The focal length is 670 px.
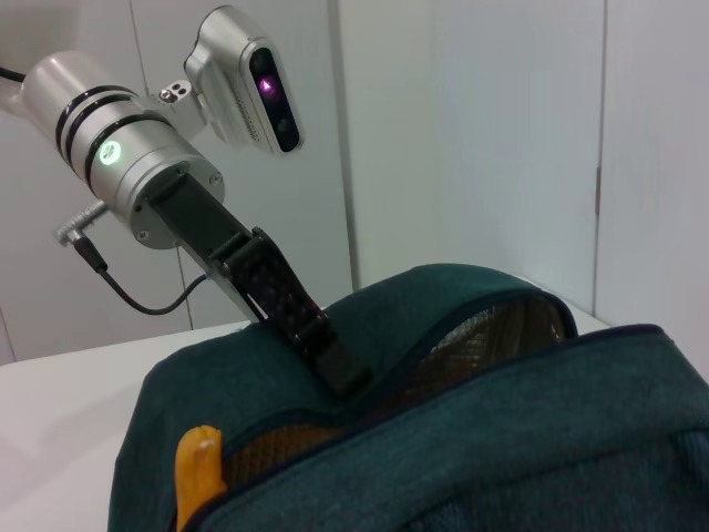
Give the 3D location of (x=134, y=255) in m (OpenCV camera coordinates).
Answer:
(-0.473, -0.027, 1.403)

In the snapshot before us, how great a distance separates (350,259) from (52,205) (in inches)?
24.06

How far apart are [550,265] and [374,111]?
543 millimetres

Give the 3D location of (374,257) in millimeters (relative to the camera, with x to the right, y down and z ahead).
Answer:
(25, -21, 1310)

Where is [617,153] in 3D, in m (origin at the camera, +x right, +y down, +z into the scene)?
(0.219, -0.098, 0.579)

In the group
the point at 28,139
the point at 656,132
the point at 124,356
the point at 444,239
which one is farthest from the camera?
the point at 28,139

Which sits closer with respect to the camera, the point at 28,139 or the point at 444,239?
the point at 444,239

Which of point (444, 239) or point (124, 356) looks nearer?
point (124, 356)

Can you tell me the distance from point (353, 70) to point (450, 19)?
0.418 m

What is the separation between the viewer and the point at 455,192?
899mm

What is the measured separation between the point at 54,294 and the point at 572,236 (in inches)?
43.44

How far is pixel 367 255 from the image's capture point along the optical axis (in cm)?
136.6

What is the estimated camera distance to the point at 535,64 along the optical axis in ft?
2.205

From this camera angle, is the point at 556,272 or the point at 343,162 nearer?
the point at 556,272

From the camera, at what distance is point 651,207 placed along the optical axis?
1.815 ft

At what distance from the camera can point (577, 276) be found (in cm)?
67.0

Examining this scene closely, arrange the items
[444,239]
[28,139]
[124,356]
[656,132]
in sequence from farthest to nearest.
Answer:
1. [28,139]
2. [444,239]
3. [124,356]
4. [656,132]

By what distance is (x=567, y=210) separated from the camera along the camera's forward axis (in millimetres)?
662

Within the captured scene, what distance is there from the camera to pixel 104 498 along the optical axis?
1.572 feet

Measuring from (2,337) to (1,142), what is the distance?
39.9 centimetres

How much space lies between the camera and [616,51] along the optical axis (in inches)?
21.99

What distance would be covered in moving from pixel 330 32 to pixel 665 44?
905 millimetres

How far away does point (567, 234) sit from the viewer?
2.200 feet
